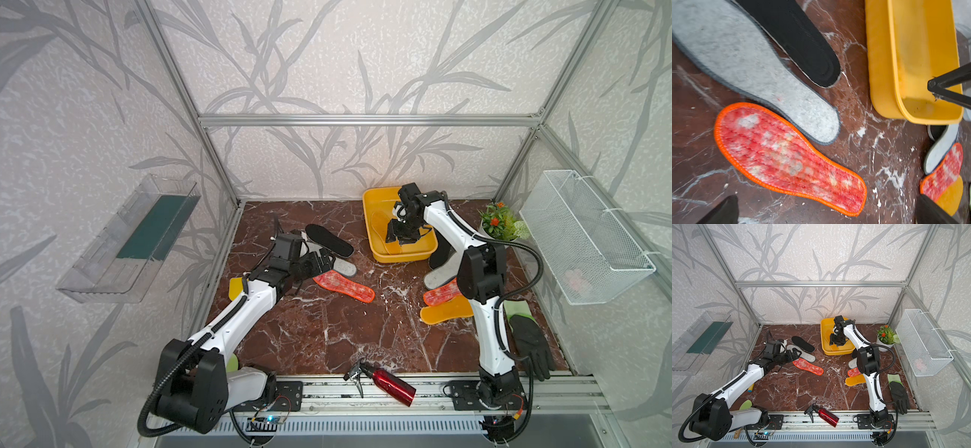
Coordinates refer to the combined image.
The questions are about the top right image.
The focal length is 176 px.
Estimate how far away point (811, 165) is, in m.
0.237
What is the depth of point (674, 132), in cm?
16.9
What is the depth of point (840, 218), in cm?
26.2
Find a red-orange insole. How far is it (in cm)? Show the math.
Pixel: (789, 157)
Edges: (720, 113), (854, 216)
Apparent size = sqrt((854 - 720)^2 + (216 - 113)^2) = 169 px
True size ≈ 22.9 cm
Distance = focal length * true size / apparent size = 176 * 22.9 / 169 = 23.8 cm
